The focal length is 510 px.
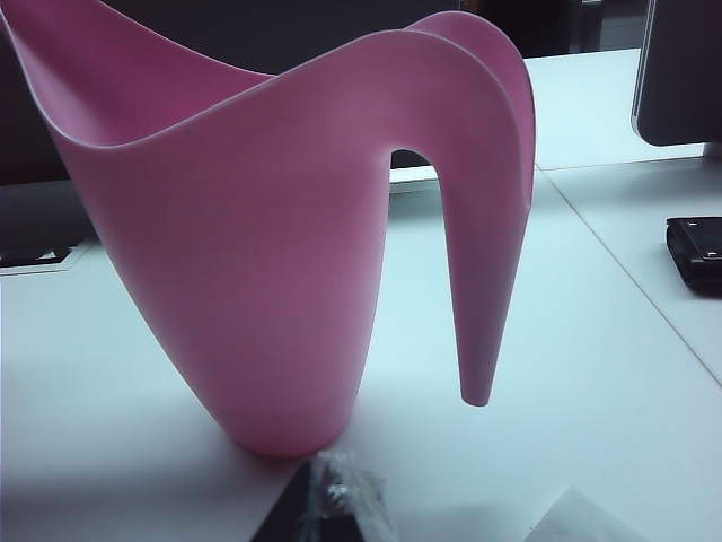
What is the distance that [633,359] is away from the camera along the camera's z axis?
1.069 ft

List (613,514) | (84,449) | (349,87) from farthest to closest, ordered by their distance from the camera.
(84,449), (613,514), (349,87)

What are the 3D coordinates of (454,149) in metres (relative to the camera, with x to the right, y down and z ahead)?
(0.028, -0.039, 0.168)

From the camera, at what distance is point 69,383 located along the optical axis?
0.35 meters

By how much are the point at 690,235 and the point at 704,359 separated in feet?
0.40

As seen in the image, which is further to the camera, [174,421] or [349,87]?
[174,421]

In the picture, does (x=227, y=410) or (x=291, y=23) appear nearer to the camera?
(x=227, y=410)

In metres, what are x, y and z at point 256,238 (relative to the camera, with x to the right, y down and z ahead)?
(-0.040, -0.011, 0.183)

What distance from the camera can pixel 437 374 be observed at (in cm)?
33.0

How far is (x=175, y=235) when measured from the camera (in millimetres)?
180

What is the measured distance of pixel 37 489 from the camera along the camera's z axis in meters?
0.28

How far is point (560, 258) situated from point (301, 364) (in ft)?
0.95

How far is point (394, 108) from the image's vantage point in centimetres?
16.5

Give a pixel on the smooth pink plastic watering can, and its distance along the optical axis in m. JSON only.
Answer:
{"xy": [283, 237], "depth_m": 0.186}

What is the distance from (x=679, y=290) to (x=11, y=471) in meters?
0.46

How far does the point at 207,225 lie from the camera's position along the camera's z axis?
177 mm

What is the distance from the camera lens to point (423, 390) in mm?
319

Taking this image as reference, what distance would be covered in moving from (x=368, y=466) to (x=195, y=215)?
16.8 cm
